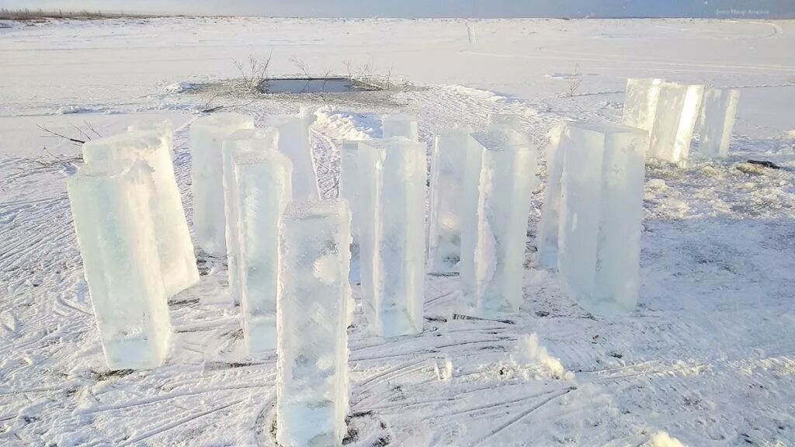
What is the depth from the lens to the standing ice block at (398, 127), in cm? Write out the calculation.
Edges: (381, 125), (418, 128)
Physical size parallel to the image plane ≈ 24.1 cm
Size in the image = √((418 - 381)² + (128 - 125)²) = 37 px
Focal length ≈ 550 px
Depth = focal length · physical size / size in the image = 550 · 24.1 / 37 = 358.2 cm
